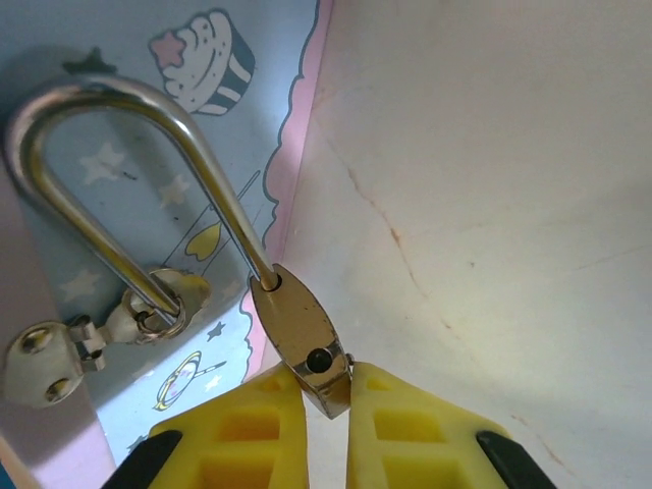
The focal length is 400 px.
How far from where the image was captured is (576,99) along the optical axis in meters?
0.057

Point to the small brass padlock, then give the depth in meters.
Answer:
(301,337), 0.085 meters

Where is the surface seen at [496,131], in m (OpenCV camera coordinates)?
(0.029, -0.019, 0.066)

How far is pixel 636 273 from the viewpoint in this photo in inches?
2.38

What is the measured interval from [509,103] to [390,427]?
0.059 m

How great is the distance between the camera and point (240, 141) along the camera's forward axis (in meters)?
0.079

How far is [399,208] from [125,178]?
0.172 ft

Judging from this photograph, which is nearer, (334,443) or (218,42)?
(218,42)

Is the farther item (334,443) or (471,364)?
(334,443)

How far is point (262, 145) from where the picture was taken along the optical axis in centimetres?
8.4

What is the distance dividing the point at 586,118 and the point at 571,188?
11 millimetres

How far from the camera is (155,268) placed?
0.254ft

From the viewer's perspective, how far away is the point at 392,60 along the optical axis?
7.3 centimetres

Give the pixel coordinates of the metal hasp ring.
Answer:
[163,306]

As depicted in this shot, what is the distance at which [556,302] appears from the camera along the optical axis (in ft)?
0.231

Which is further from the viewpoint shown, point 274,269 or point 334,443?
point 334,443

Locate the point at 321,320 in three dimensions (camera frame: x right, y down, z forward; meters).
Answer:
(-0.001, 0.017, 0.088)

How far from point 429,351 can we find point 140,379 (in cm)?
6.6

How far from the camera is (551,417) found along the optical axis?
8.1cm

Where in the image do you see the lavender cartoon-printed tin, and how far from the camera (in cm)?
(123, 214), 6.7 cm
